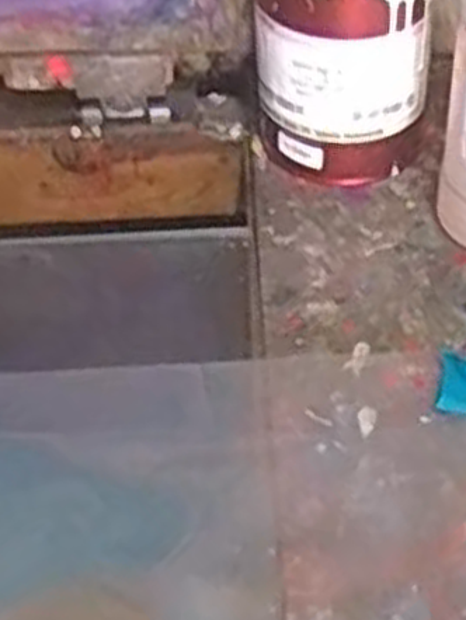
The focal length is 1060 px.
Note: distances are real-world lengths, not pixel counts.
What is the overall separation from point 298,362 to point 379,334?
0.165 ft

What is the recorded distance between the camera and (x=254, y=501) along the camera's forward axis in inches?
20.59

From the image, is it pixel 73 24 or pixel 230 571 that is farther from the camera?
pixel 73 24

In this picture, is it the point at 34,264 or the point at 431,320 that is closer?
the point at 431,320

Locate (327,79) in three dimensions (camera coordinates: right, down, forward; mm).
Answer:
(57, -136, 646)

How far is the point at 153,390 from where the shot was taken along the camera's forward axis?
0.578 metres

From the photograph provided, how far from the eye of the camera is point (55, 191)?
0.779 meters

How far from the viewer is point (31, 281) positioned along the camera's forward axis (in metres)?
0.662

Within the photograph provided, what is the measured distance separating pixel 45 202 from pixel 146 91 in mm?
114

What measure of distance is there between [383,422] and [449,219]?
0.154 metres

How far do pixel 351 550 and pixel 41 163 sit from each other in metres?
0.392

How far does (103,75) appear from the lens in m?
0.726

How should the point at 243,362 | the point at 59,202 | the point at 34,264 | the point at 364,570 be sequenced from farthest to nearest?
the point at 59,202, the point at 34,264, the point at 243,362, the point at 364,570

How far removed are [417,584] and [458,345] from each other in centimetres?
15.7

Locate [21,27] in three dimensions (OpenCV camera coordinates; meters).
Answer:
(-0.129, -0.173, 0.698)

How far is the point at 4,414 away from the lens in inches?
22.56

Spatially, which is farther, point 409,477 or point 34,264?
point 34,264

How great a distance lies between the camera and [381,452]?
1.775 feet

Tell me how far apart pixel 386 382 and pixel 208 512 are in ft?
0.408

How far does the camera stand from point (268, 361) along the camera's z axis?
0.587 m

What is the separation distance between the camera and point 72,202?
2.570 feet

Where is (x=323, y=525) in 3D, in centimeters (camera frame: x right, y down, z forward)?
(4.4, 10.5, 51.1)

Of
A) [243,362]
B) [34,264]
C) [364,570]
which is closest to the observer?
[364,570]
